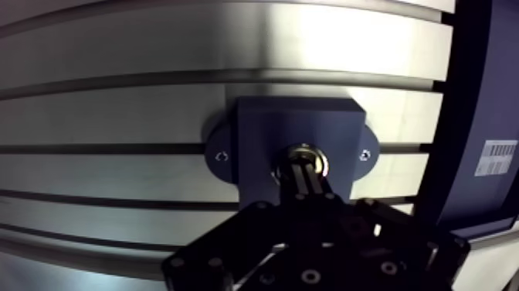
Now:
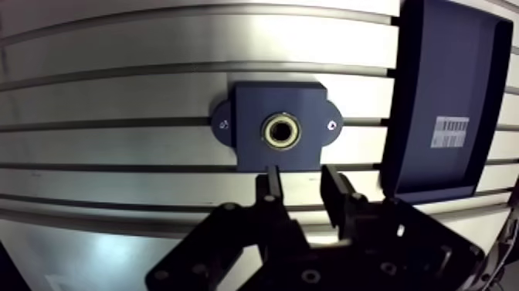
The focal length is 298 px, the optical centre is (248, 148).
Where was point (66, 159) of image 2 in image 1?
[37, 187]
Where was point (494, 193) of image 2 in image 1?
out of view
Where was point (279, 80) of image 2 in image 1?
[298, 95]
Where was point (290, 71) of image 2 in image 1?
[310, 83]
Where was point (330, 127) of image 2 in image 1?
[362, 157]
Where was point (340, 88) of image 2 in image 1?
[376, 106]
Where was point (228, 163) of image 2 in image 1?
[229, 200]
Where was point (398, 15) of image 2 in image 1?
[452, 10]
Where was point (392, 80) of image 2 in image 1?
[441, 95]
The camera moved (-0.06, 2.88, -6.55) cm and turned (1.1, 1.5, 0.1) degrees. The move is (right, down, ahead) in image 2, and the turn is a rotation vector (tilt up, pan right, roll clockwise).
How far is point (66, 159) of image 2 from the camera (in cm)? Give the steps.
Match in image 1: (37, 187)
Lens distortion: too large to triangulate
Depth by eye ≈ 28.2 cm
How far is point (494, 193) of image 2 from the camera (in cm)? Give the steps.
Match in image 1: out of view, so can't triangulate
Depth by eye ≈ 32.2 cm
